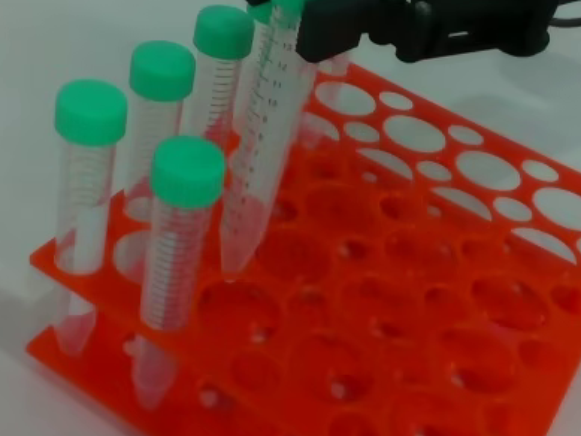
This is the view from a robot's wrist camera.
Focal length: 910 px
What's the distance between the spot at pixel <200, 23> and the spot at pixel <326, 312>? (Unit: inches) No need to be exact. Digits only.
4
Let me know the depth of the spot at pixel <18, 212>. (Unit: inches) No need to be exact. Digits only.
15
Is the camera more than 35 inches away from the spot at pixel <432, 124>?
nope
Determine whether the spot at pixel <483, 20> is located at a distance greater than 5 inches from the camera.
yep
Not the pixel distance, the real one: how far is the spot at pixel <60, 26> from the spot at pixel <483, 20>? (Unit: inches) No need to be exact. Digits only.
12
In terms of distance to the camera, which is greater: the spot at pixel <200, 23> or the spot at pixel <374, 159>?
spot at pixel <374, 159>
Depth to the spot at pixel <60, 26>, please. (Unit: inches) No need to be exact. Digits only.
20
